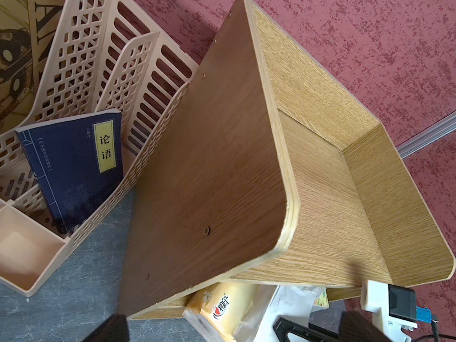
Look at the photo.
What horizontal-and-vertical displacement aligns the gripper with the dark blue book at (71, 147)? 23.8 centimeters to the left, 0.0 centimeters up
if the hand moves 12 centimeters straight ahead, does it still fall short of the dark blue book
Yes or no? yes
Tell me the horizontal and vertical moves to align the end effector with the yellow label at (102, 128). 20.5 centimeters to the left, 1.9 centimeters up
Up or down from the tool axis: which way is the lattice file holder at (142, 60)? up
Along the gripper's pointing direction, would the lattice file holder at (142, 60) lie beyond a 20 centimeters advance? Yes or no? yes
